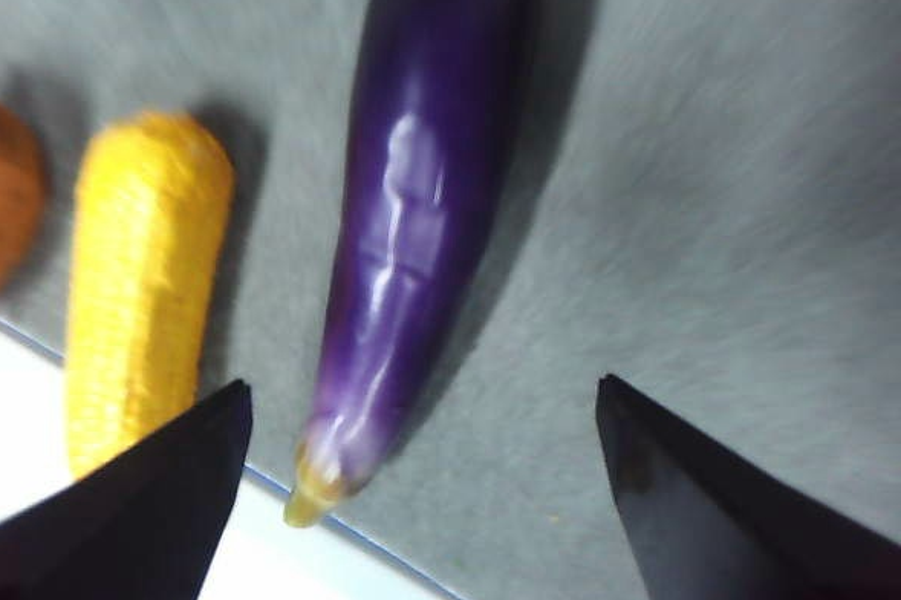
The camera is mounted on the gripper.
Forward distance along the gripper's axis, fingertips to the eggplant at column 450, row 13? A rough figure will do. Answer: ~0.08 m.
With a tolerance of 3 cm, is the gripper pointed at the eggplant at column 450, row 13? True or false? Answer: False.
